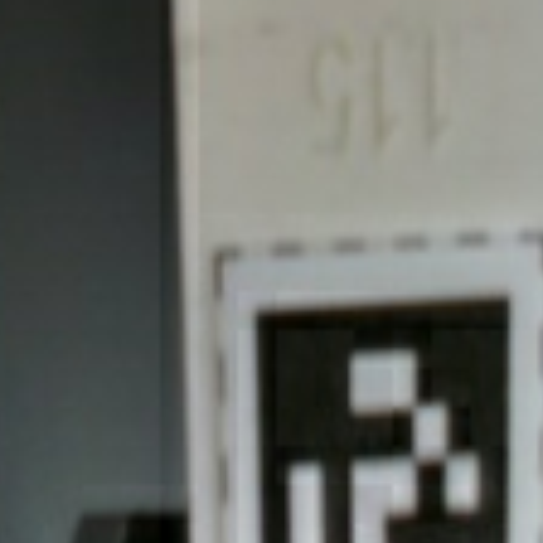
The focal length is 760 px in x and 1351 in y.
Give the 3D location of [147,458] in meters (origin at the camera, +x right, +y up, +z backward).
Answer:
(-0.021, -0.017, -0.132)

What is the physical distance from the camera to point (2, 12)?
11.5 cm

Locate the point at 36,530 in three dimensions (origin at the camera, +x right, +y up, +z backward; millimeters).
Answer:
(-40, -25, -138)

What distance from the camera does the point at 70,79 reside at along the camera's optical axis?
0.382 ft

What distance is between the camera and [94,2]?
0.371 ft

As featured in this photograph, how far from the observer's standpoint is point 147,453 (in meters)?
0.132

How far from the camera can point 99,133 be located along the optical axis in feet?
0.388

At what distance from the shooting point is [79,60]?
0.379 feet

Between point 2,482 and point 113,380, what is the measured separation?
2.3 centimetres

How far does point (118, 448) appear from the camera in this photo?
5.20 inches

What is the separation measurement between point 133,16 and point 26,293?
0.106 feet

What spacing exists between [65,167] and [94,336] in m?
0.017

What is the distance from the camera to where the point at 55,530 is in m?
0.137

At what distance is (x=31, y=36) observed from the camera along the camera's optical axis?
0.379 feet

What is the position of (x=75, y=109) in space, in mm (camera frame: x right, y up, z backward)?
(-30, 14, -118)

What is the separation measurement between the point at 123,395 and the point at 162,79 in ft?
0.105
